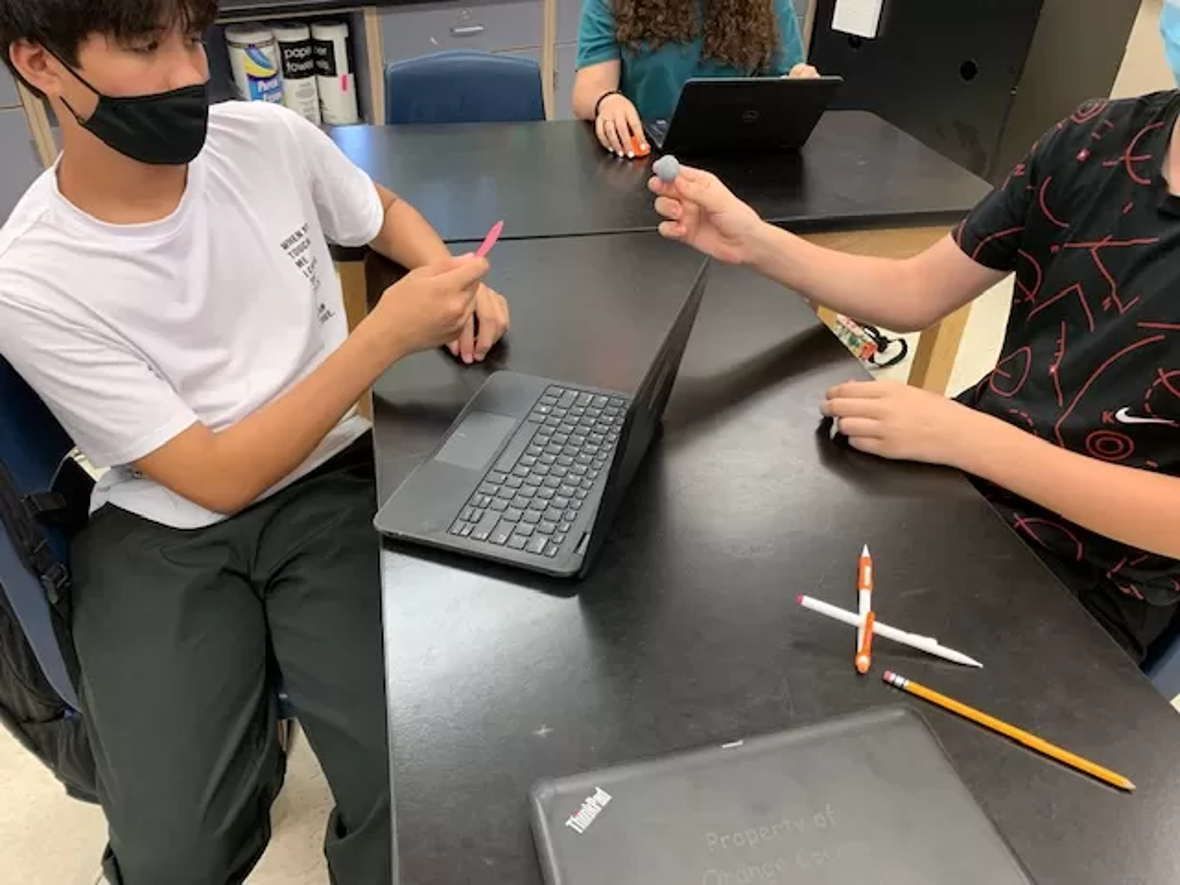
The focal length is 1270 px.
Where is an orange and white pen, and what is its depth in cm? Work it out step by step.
Pixel: (863, 596)
Edges: (858, 655), (865, 544)
Apparent span = sqrt((865 - 858)**2 + (655 - 544)**2) = 111 px
Physical span ~ 8.6 cm
Depth = focal length * physical span / apparent span = 1270 * 8.6 / 111 = 98.4 cm
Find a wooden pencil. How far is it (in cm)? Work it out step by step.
Pixel: (1011, 732)
Edges: (885, 675), (1134, 788)
Apparent span = sqrt((1134 - 885)**2 + (788 - 675)**2) = 273 px
Physical span ~ 18.8 cm
Depth = focal length * physical span / apparent span = 1270 * 18.8 / 273 = 87.5 cm
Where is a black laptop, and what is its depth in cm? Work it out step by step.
Pixel: (537, 463)
Edges: (408, 541), (703, 294)
Apparent span = sqrt((703 - 408)**2 + (541 - 294)**2) = 385 px
Physical span ~ 31.8 cm
Depth = focal length * physical span / apparent span = 1270 * 31.8 / 385 = 104.9 cm
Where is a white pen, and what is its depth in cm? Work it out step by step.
Pixel: (889, 633)
Edges: (799, 600), (981, 666)
Apparent span = sqrt((981 - 799)**2 + (666 - 600)**2) = 194 px
Physical span ~ 14.3 cm
Depth = focal length * physical span / apparent span = 1270 * 14.3 / 194 = 93.6 cm
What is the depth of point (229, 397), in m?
1.229
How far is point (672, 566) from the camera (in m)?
1.002
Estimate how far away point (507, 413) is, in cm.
114.1
